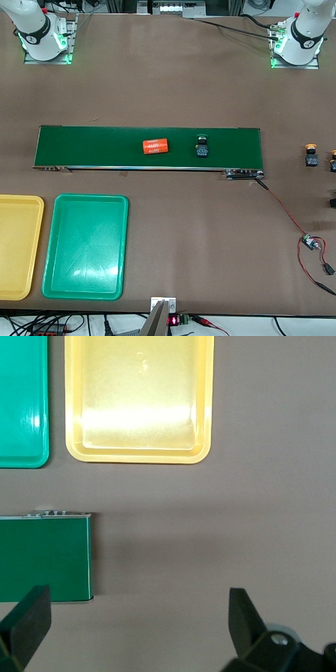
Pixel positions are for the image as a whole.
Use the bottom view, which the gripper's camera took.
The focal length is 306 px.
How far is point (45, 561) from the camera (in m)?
0.53
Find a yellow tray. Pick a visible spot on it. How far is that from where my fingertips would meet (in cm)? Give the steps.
Where the fingertips would meet: at (142, 595), depth ≈ 16.4 cm
Yellow tray: at (136, 382), depth ≈ 57.0 cm
Forward = object depth - fingertip depth = 57.0 - 16.4 = 40.6 cm
Right of the fingertips ≈ -3.8 cm
Down from the fingertips ≈ -25.2 cm
Distance = √(forward² + right² + down²) = √(40.6² + (-3.8)² + (-25.2)²) = 47.9 cm
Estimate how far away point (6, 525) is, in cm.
51.6
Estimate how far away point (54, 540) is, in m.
0.53
